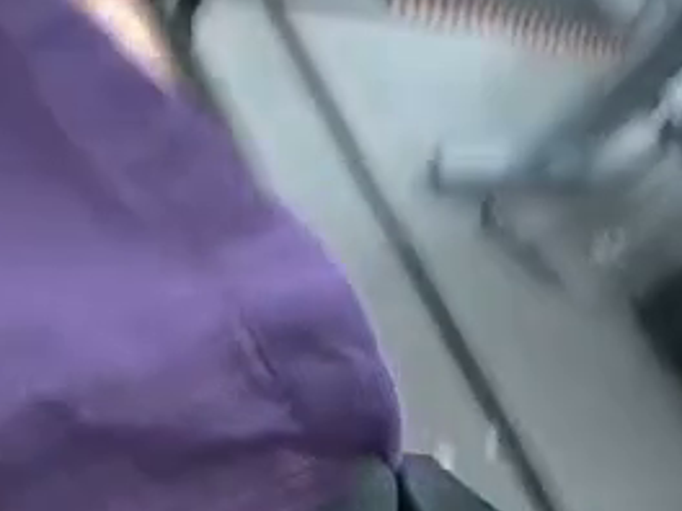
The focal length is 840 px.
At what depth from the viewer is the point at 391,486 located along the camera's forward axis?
9.1 centimetres

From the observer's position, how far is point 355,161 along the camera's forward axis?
87.00 inches

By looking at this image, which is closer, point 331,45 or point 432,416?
point 432,416

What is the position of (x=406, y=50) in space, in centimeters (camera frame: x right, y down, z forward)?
(19.8, -61.9, 263.7)

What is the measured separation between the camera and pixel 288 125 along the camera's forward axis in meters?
2.140

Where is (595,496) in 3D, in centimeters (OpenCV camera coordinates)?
(61.4, 58.4, 199.5)

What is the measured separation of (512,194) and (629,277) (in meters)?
0.450

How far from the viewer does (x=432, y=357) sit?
1.962 metres

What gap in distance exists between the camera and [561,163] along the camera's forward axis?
2.658 metres

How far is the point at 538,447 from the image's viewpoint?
1984 millimetres

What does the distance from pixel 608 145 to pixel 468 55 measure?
0.545 meters

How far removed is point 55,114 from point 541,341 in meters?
2.138

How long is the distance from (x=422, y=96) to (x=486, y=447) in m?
1.117

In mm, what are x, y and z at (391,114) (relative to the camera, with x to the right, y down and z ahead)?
(139, -389, 2409)

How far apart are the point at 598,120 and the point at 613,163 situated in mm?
419

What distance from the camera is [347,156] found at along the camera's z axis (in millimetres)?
2205

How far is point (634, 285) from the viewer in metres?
2.589

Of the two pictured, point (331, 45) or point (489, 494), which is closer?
point (489, 494)

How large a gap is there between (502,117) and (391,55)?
420 mm

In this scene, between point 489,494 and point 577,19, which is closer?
point 489,494

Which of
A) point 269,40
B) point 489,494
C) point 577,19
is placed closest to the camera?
point 489,494

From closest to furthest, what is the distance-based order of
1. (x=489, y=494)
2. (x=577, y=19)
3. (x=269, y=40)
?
(x=489, y=494)
(x=269, y=40)
(x=577, y=19)

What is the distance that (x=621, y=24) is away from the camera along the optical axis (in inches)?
142.49
